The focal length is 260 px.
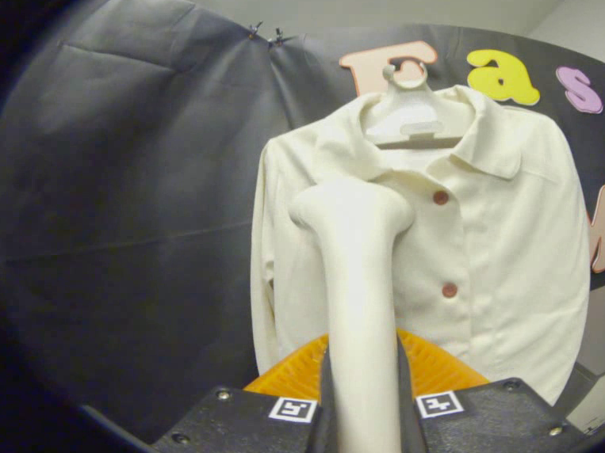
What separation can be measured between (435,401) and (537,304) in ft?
0.718

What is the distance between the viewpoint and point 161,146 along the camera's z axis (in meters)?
0.397

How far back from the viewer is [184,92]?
16.85 inches

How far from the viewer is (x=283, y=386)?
86mm

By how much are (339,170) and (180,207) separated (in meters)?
0.303

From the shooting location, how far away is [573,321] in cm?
14.0

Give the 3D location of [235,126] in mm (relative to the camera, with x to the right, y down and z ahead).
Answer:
(-159, -246, 524)

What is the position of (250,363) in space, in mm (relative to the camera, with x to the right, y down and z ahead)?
(-113, 282, 410)

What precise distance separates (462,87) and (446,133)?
0.106m

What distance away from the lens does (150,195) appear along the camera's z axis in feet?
1.238

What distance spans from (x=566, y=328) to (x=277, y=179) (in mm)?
379

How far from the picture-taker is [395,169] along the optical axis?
0.729 feet

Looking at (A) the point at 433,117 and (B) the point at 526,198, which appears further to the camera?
(A) the point at 433,117

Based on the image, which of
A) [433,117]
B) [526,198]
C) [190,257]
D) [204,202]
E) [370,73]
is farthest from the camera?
[370,73]

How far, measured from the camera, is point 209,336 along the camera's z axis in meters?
0.391

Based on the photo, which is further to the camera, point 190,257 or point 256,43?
point 256,43

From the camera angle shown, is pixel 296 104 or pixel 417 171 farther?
pixel 296 104

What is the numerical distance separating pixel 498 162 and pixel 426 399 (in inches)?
9.58

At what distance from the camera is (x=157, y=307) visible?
1.150ft

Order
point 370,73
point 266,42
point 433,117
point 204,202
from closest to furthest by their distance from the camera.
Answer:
1. point 433,117
2. point 204,202
3. point 370,73
4. point 266,42

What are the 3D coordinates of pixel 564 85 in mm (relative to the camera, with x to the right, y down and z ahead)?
(768, -529, 363)

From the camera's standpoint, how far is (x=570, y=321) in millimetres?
142

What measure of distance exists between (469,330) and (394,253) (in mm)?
118
